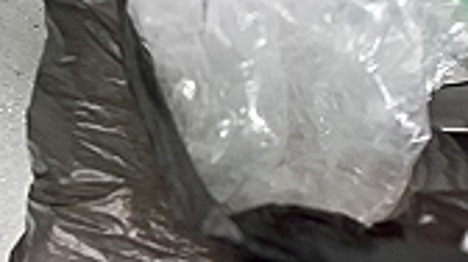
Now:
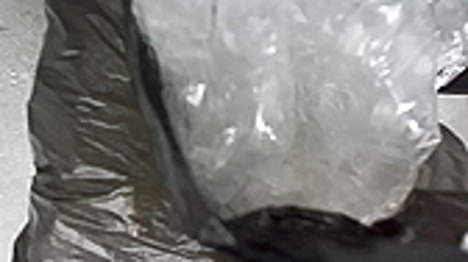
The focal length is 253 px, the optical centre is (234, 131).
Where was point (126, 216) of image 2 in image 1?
[124, 218]
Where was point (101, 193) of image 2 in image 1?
[99, 196]
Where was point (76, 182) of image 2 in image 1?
[74, 186]
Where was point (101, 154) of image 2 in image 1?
[98, 157]
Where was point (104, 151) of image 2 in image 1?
[101, 154]
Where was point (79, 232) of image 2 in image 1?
[77, 237]
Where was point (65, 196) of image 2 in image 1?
[63, 201]
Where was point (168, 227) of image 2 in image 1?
[167, 229]
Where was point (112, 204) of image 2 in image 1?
[110, 207]
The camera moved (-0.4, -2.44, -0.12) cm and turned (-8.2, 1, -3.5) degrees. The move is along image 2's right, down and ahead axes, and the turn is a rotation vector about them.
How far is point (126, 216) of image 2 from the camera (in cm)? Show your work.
In image 1: (124, 218)
Lens distortion: small
With the camera's turn undone = (124, 218) rotated by (8.2, -1, 3.5) degrees = (119, 173)
Parallax in y = 173 - 216 = -43 px
Pixels from centre = 173 - 131 = 42 px
Depth = (focal length × move down - pixels from centre × move ahead) / parallax = (253 × (-2.44) - 42 × (-0.12)) / (-43) = (-617.32 - (-5.04)) / (-43) = -612.28 / (-43) = 14.2 cm
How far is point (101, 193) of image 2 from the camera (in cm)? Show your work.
In image 1: (99, 196)
Lens distortion: small
With the camera's turn undone = (99, 196) rotated by (8.2, -1, 3.5) degrees = (94, 151)
Parallax in y = 151 - 193 = -42 px
Pixels from centre = 151 - 131 = 20 px
Depth = (focal length × move down - pixels from centre × move ahead) / parallax = (253 × (-2.44) - 20 × (-0.12)) / (-42) = (-617.32 - (-2.4)) / (-42) = -614.92 / (-42) = 14.6 cm
